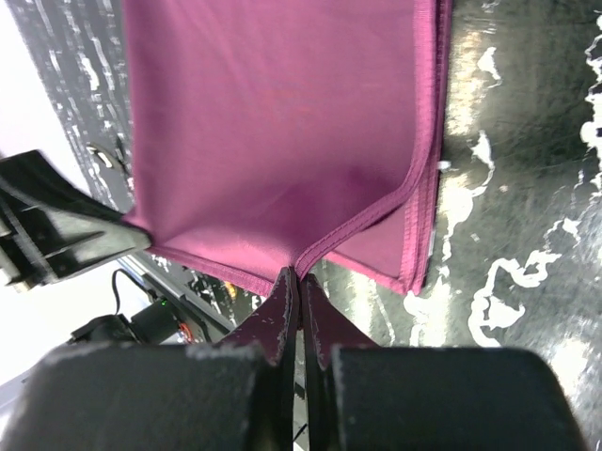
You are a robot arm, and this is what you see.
The distance from the camera to the surface at 573,380 is 173 millimeters.
The camera is separated from the surface at 583,209 by 139 millimeters.
From the camera, the surface at 195,147 is more distant than the surface at 443,235 by 96 millimeters.
